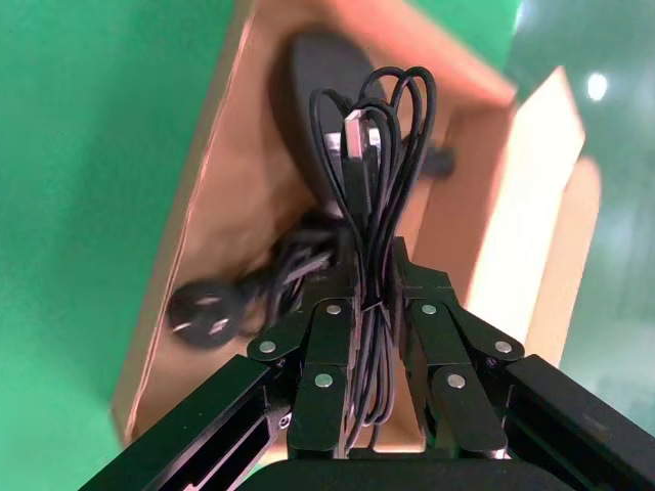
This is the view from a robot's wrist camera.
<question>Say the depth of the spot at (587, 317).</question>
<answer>47.1 cm</answer>
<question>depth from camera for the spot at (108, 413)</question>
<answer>21.8 cm</answer>
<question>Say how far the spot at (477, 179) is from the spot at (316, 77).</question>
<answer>12.1 cm</answer>
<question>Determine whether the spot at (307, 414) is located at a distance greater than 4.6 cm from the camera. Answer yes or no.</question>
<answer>yes</answer>
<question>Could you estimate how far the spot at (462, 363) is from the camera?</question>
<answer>9.1 cm</answer>
